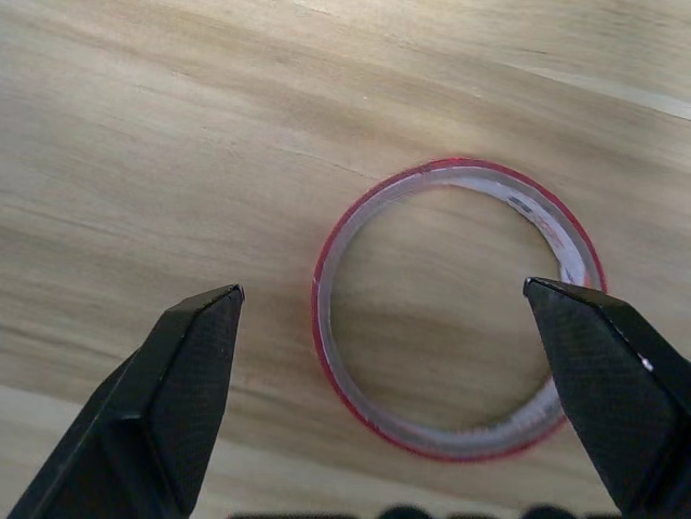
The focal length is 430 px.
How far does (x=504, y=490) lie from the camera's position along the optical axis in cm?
13.2

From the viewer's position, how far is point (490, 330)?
137 millimetres

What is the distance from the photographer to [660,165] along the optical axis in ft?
0.48

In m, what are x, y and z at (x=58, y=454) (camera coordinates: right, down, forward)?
(-0.037, 0.026, 0.056)

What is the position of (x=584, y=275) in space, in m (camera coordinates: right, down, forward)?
(0.080, 0.005, 0.138)

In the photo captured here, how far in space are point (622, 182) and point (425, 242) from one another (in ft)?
0.24

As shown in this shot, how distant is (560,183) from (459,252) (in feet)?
0.14

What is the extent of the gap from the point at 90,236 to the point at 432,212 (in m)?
0.11

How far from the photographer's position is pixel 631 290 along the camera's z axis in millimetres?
141

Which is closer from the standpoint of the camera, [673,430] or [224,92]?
[673,430]

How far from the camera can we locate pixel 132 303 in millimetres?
127

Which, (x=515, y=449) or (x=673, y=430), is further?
(x=515, y=449)

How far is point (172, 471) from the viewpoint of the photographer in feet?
0.22

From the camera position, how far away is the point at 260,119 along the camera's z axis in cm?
13.4

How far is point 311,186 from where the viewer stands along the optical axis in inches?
5.27

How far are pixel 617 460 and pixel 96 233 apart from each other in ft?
0.46

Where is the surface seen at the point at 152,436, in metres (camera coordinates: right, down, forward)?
(-0.027, 0.026, 0.062)

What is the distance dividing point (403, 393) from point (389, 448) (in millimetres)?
17

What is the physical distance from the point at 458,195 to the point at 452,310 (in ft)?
0.12

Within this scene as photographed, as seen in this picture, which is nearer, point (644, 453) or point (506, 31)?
point (644, 453)

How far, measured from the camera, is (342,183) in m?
0.14
